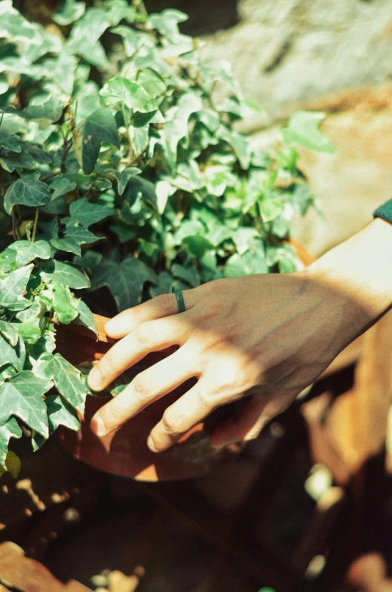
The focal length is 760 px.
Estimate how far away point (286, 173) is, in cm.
66.2
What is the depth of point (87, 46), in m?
0.609
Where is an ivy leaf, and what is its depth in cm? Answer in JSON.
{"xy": [179, 125], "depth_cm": 55.9}
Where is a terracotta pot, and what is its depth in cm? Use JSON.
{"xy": [138, 428], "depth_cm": 52.0}
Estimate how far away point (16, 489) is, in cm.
56.5
